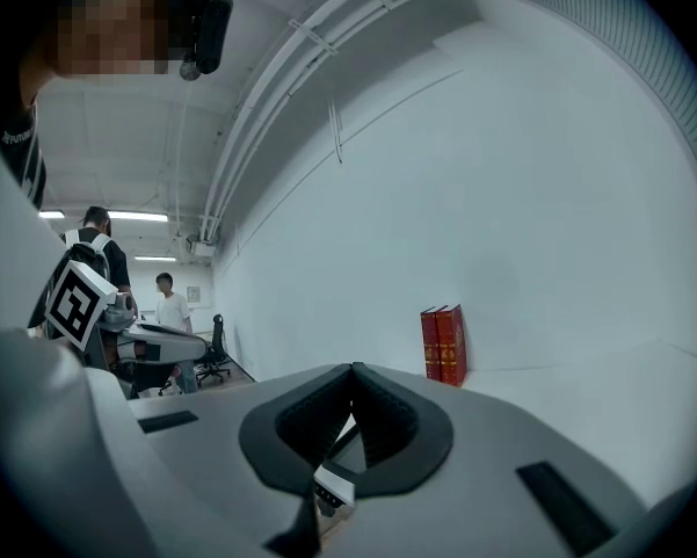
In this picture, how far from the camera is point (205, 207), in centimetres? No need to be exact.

Approx. 202 cm.

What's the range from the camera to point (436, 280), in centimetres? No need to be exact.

Approx. 66 cm.

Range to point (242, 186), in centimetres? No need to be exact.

Approx. 253 cm.

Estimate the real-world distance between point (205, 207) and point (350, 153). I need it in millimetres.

Approx. 2327 mm.

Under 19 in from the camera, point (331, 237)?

No.

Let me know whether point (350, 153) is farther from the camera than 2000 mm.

No.

